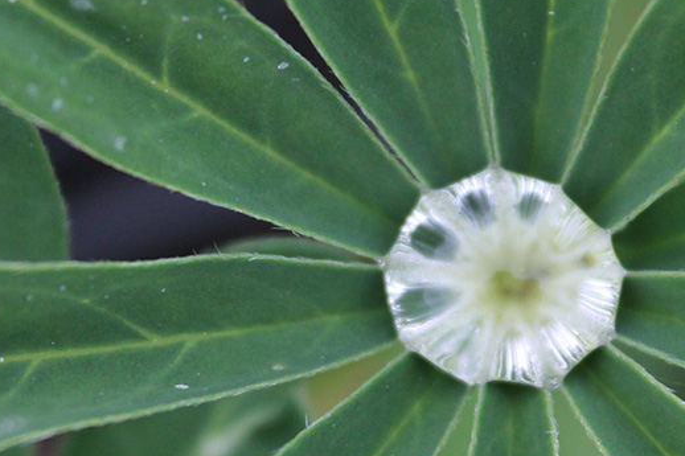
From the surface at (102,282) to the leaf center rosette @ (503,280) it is 0.7 inches.
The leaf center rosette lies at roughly 3.0 inches from the camera.
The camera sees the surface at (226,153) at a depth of 2.8 inches.
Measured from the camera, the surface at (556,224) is 3.0 inches away.
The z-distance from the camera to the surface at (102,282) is 2.7 inches.
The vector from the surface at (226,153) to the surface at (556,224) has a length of 0.6 inches.
